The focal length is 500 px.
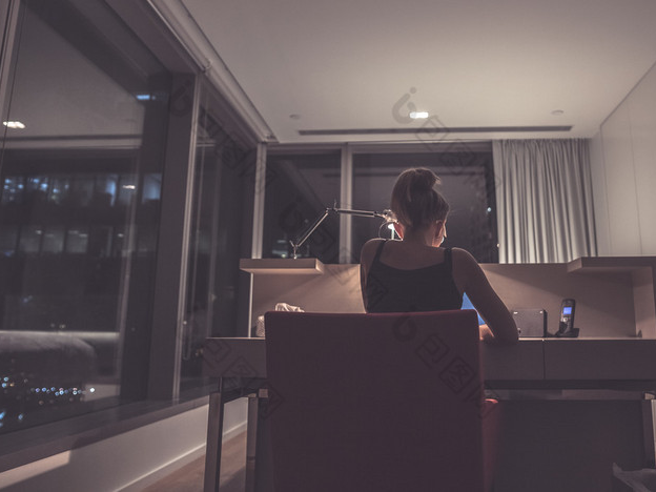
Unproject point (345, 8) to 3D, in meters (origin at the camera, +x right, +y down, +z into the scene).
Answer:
(0.10, -1.34, 2.83)

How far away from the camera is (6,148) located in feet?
6.10

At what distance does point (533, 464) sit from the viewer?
5.71ft

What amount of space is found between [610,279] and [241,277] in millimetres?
3058

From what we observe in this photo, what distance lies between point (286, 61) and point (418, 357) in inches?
113

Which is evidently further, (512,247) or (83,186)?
(512,247)

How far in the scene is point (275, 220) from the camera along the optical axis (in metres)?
4.72

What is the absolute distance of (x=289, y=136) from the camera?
4.66 metres

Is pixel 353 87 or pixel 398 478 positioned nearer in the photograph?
pixel 398 478

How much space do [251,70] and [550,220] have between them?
284 cm

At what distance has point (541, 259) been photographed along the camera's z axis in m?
4.34

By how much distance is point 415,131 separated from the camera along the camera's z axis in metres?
4.43

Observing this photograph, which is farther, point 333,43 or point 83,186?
point 333,43

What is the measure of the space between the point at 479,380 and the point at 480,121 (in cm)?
363

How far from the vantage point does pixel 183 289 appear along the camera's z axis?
3109 millimetres

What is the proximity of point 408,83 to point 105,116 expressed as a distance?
2.07 metres

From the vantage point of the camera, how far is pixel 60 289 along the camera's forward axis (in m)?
2.21

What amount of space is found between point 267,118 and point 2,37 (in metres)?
2.64

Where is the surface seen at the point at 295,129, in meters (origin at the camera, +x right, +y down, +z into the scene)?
(-0.29, -1.04, 4.50)

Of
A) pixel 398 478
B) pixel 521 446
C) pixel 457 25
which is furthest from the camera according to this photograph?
pixel 457 25

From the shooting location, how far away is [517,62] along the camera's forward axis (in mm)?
3302

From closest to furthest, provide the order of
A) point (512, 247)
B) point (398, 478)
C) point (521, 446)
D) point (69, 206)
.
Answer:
point (398, 478) < point (521, 446) < point (69, 206) < point (512, 247)

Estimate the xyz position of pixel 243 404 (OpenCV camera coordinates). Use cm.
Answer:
(-66, 124, 393)
